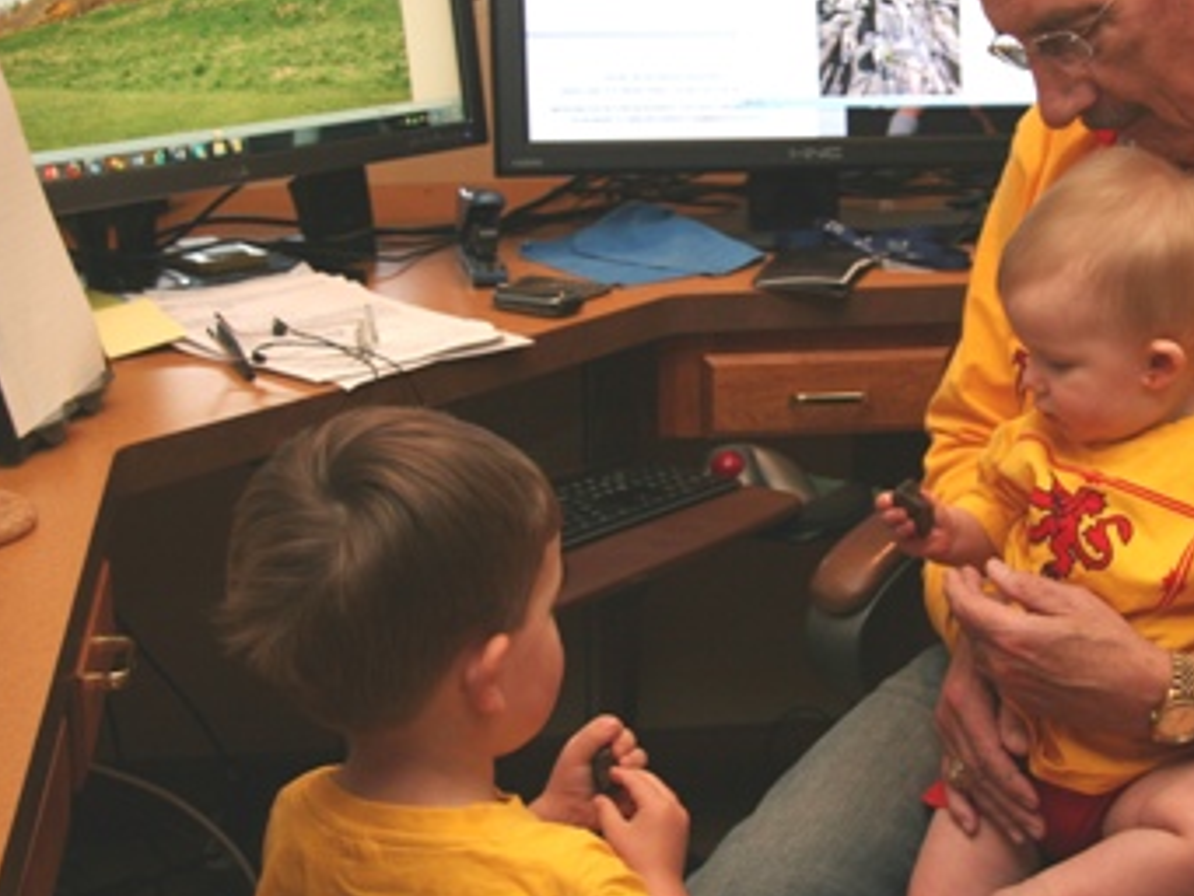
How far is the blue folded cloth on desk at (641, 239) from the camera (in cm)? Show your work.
Edge pixels: (529, 260), (738, 239)
Real span across the line of sight ≈ 22.8 cm
Span in the image = sqrt((738 - 529)^2 + (260 - 239)^2) = 210 px
Focal length ≈ 2070 px
Distance from the camera = focal length * real span / span in the image = 2070 * 22.8 / 210 = 224.7 cm
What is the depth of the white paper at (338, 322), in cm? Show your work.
Edge pixels: (151, 295), (528, 344)
Real span across the line of sight ≈ 35.0 cm
Span in the image = sqrt((528 - 151)^2 + (344 - 295)^2) = 380 px
Distance from the camera = focal length * real span / span in the image = 2070 * 35.0 / 380 = 190.7 cm
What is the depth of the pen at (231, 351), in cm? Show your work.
Edge pixels: (213, 315), (256, 378)
Real span across the line of sight ≈ 6.7 cm
Span in the image = sqrt((256 - 213)^2 + (378 - 315)^2) = 76 px
Distance from the camera = focal length * real span / span in the image = 2070 * 6.7 / 76 = 182.5 cm
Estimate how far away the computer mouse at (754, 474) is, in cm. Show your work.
Edge pixels: (706, 459), (815, 492)
Real span across the line of sight ≈ 10.9 cm
Span in the image = sqrt((815 - 706)^2 + (492 - 459)^2) = 114 px
Distance from the camera = focal length * real span / span in the image = 2070 * 10.9 / 114 = 197.9 cm
